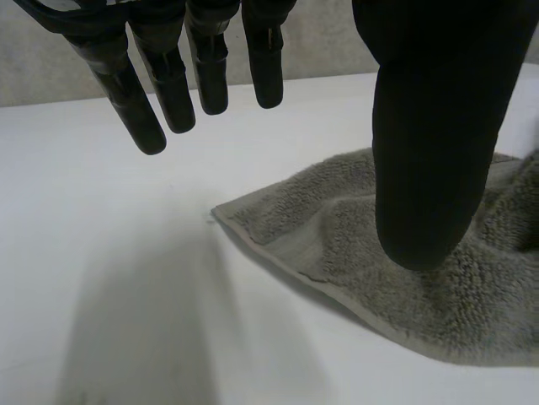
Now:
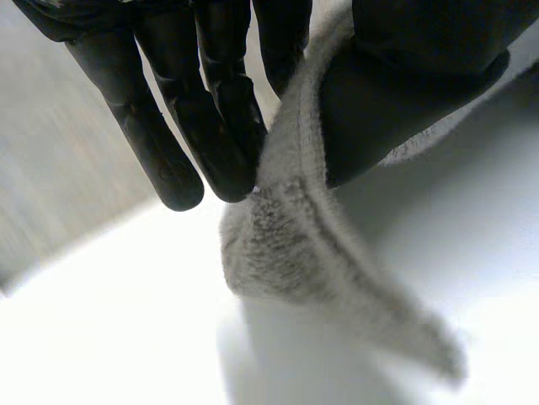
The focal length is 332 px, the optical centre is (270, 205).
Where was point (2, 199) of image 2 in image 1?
out of view
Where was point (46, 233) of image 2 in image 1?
[21, 71]
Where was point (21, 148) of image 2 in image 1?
out of view
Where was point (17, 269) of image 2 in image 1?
out of view
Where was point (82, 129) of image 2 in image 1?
out of view
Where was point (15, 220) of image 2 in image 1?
out of view
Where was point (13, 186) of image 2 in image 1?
out of view
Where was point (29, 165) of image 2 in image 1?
out of view
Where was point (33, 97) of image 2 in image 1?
out of view
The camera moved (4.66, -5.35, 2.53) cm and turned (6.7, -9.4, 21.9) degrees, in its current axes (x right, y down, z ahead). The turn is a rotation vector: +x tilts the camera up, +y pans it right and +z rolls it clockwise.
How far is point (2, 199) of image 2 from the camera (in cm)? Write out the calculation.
Same point in image 1: out of view, so can't triangulate
Estimated depth ~ 55.6 cm
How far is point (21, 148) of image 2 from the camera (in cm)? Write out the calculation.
Same point in image 1: out of view, so can't triangulate
Estimated depth ~ 54.3 cm
